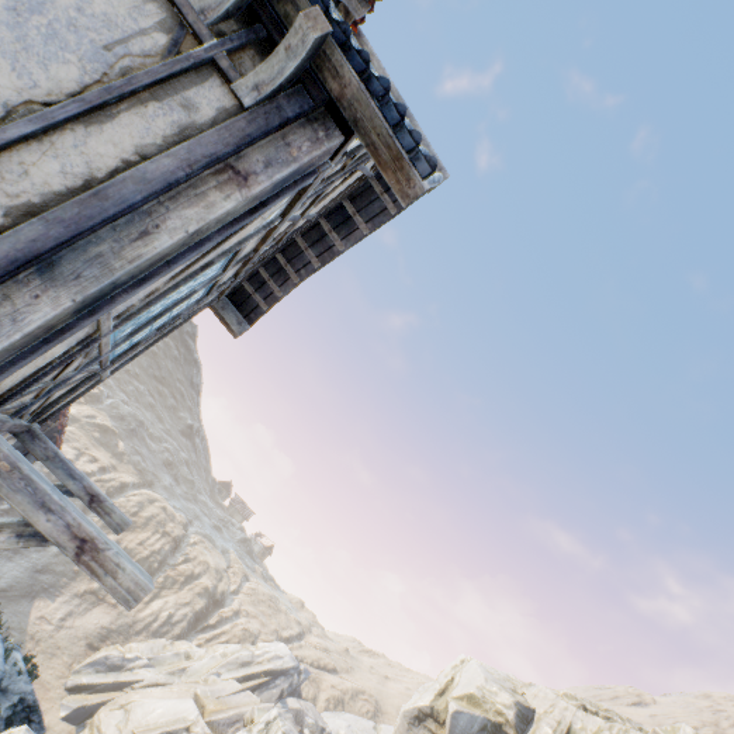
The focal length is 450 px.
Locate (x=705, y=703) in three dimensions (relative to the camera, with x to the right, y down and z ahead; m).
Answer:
(57.98, 58.15, 75.38)

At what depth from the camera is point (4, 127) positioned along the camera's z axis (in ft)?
7.24

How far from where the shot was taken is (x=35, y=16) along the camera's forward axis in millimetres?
2393

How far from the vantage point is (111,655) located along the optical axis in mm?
31591

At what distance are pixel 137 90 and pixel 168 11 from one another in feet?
1.93

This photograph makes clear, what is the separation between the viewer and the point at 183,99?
2.73 metres

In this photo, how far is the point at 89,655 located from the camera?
101ft

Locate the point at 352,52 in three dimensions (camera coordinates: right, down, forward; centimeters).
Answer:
(-10, -192, 293)

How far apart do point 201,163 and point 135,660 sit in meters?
41.7

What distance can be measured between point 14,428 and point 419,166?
13.5 feet

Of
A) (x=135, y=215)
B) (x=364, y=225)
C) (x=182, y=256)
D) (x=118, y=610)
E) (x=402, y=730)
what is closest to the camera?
(x=135, y=215)

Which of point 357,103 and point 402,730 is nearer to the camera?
point 357,103

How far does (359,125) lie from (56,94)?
1.72 metres

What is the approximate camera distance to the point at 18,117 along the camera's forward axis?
2.28 meters

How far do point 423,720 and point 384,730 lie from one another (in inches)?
473

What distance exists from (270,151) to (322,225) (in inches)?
148

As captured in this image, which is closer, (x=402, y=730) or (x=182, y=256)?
(x=182, y=256)

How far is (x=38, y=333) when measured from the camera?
7.57 feet

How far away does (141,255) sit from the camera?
2.51m

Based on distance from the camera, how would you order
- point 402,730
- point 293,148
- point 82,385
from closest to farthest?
point 293,148
point 82,385
point 402,730

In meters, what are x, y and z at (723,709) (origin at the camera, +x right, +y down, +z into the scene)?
(55.74, 53.91, 68.79)

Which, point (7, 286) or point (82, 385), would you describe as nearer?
point (7, 286)

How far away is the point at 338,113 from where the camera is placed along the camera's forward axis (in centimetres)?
324
